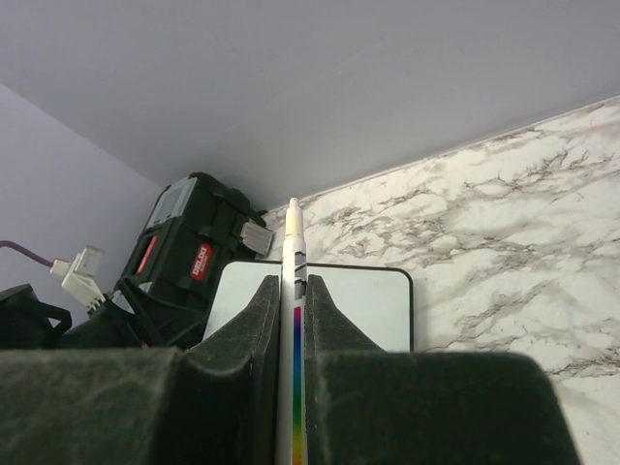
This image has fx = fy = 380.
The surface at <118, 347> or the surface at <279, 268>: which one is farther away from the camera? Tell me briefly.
It's the surface at <279, 268>.
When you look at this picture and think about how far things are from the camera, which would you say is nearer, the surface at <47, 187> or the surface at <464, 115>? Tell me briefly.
the surface at <464, 115>
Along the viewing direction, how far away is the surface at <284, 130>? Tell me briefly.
Estimated at 74.1 cm.
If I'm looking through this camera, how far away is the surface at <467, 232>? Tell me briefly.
Its depth is about 58.2 cm.
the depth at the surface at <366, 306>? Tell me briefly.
The depth is 54.8 cm.
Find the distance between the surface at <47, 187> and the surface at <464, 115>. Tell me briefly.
Around 81.7 cm, point to point.
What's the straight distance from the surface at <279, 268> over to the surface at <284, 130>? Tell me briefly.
Just about 29.4 cm.
